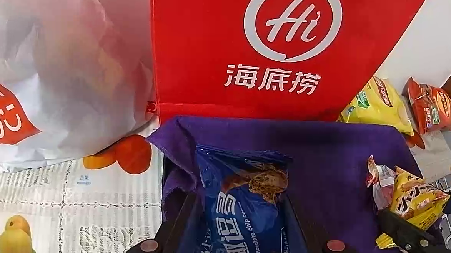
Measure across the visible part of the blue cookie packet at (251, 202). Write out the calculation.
Physical size ≈ 3.6 cm
Edge pixels: (203, 201), (279, 203)
Apparent size = √((279 − 203)² + (203 − 201)²) = 76 px
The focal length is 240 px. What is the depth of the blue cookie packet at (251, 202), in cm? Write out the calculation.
Depth = focal length × physical size ÷ apparent size = 240 × 3.6 ÷ 76 = 11.4 cm
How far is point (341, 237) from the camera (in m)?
0.225
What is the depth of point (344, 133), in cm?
29.0
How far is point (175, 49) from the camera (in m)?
0.177
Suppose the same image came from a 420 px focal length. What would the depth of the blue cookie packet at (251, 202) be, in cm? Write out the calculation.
Depth = focal length × physical size ÷ apparent size = 420 × 3.6 ÷ 76 = 19.9 cm
